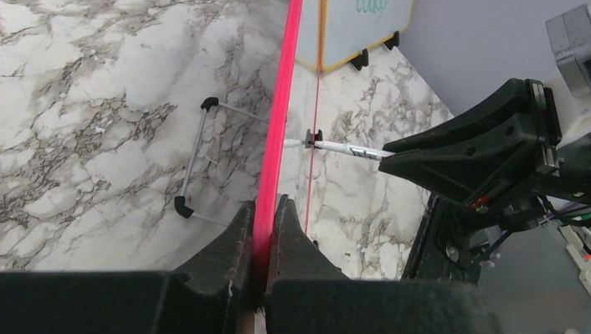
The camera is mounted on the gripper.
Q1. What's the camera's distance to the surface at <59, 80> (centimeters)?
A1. Approximately 34.2cm.

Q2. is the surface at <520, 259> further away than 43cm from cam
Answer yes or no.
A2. Yes.

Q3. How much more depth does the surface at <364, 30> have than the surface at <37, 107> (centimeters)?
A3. Looks like 31.2cm.

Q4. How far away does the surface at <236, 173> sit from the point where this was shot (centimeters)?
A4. Close to 42.1cm.

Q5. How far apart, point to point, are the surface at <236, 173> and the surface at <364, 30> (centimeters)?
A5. I'd say 37.7cm.

